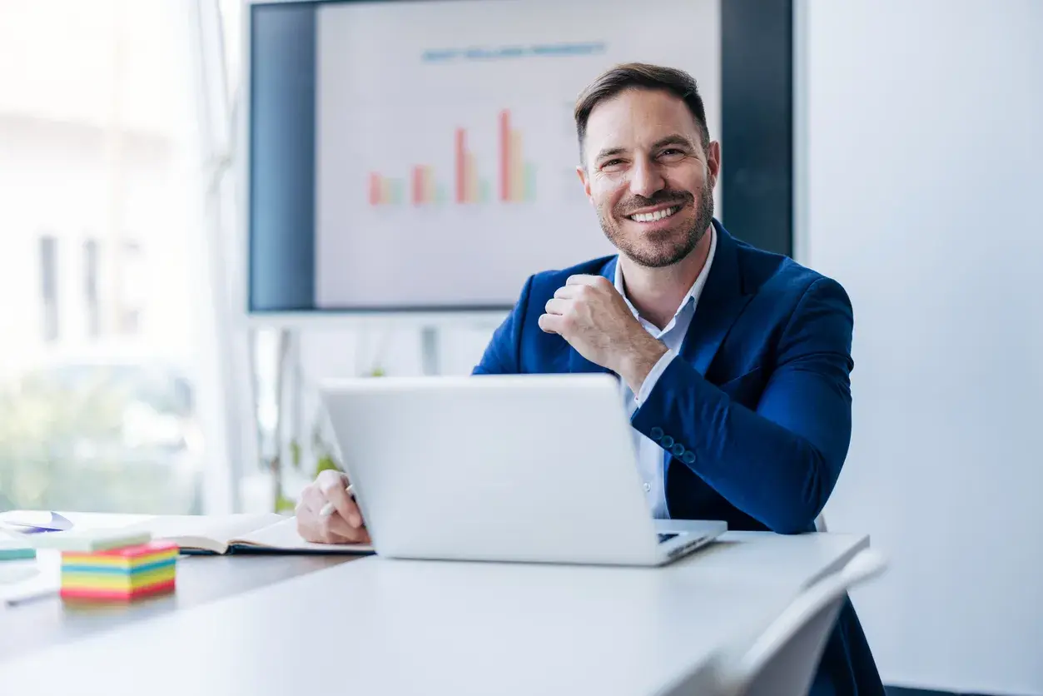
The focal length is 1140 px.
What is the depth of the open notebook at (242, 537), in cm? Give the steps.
Edge pixels: (140, 523), (374, 552)
True span: about 29.0 cm
Span in pixels = sqrt((374 - 140)^2 + (552 - 523)^2) = 236 px
Depth = focal length * true span / span in pixels = 1140 * 29.0 / 236 = 140.1 cm
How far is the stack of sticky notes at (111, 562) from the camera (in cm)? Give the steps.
Edge pixels: (59, 566), (176, 565)
True span: about 11.0 cm
Span in pixels = sqrt((176 - 59)^2 + (566 - 565)^2) = 117 px
Depth = focal length * true span / span in pixels = 1140 * 11.0 / 117 = 107.2 cm
